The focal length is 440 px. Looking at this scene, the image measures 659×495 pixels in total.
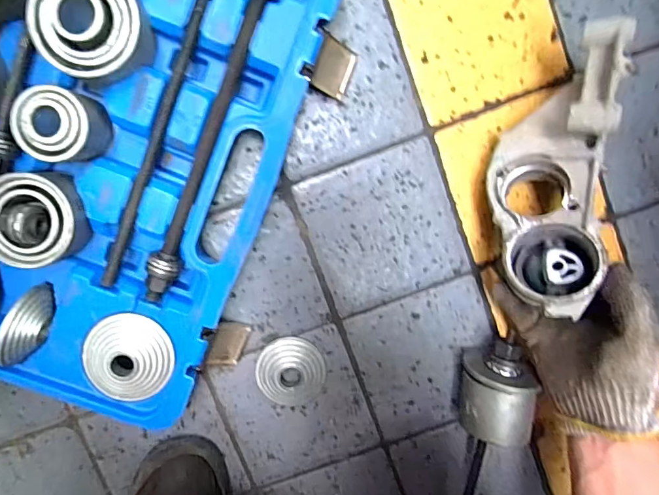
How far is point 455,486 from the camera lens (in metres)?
0.528

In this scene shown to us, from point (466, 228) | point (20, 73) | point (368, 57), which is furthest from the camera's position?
point (466, 228)

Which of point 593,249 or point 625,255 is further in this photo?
point 625,255

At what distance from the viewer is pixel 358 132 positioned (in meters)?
0.448

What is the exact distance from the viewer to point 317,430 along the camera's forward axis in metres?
0.500

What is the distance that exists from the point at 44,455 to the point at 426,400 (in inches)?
16.86

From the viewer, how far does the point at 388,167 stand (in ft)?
1.502

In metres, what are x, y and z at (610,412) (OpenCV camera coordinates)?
(0.225, 0.132, 0.389)

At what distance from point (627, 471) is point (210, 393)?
37.9 cm

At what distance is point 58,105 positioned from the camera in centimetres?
33.6

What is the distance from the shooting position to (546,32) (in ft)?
1.472

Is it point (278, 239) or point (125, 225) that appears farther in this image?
point (278, 239)

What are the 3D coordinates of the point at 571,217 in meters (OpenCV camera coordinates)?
(0.206, -0.027, 0.403)

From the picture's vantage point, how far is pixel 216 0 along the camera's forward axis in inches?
14.60

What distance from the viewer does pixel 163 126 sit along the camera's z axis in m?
0.386

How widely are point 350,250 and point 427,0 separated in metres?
0.256

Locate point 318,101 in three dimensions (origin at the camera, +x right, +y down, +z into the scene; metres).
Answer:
(-0.013, -0.147, 0.437)

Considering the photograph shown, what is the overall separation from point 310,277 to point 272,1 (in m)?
0.266

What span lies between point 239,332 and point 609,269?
13.43 inches

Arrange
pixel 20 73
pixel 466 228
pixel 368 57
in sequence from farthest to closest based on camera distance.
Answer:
pixel 466 228
pixel 368 57
pixel 20 73

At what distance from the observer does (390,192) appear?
0.464m

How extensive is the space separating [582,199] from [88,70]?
1.414 ft

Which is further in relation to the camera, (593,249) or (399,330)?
(399,330)
